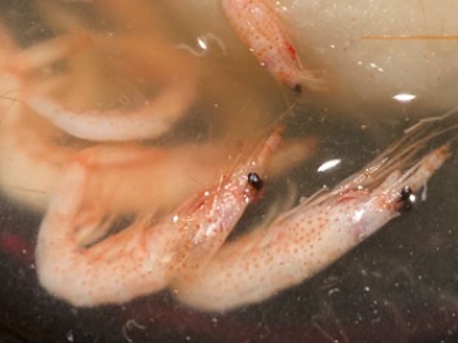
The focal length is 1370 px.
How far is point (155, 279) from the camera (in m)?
0.152
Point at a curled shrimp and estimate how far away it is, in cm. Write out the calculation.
Position in the image: (311, 230)
Opposite edges: (180, 301), (450, 151)
Size in the image = √((450 - 180)² + (301 - 151)²) = 309 px
Real size ≈ 3.5 cm
Depth = focal length · real size / size in the image = 1370 · 3.5 / 309 = 15.5 cm
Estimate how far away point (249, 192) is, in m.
0.158
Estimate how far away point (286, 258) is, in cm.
15.3
